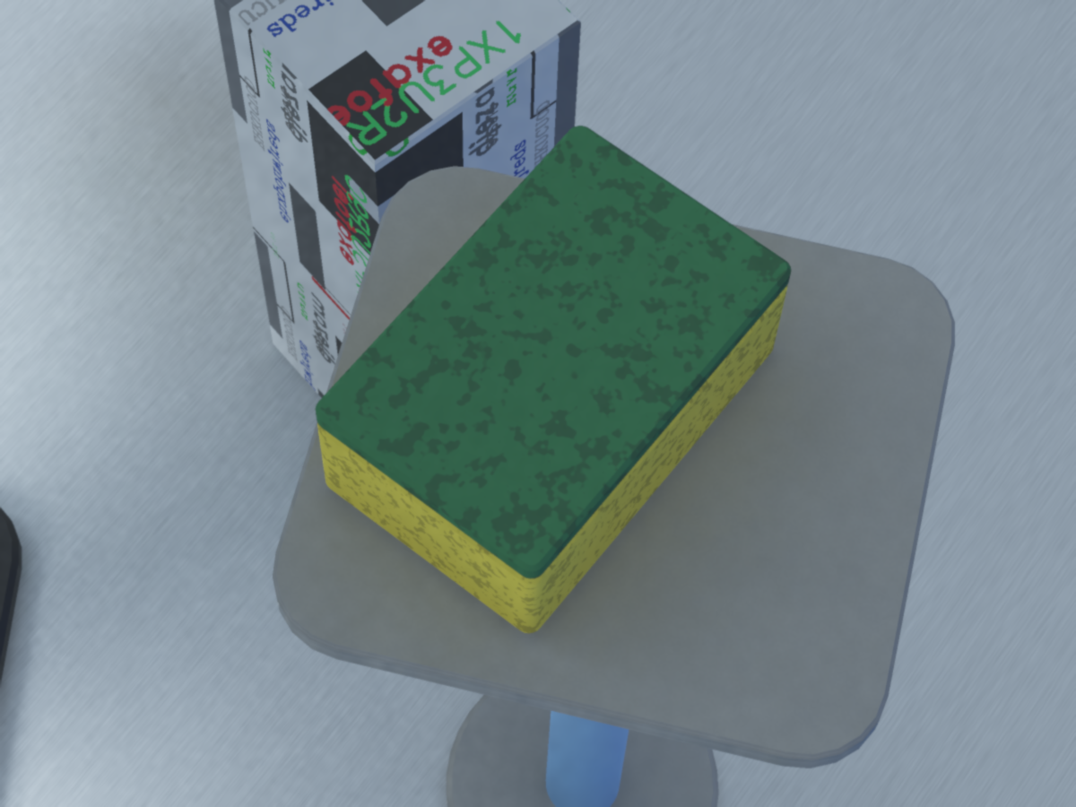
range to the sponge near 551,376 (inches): 19.9
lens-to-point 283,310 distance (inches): 31.8
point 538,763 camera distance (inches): 30.5
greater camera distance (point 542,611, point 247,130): point 247,130
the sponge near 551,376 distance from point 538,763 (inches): 11.6
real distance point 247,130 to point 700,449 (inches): 9.0
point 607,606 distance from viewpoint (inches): 20.6
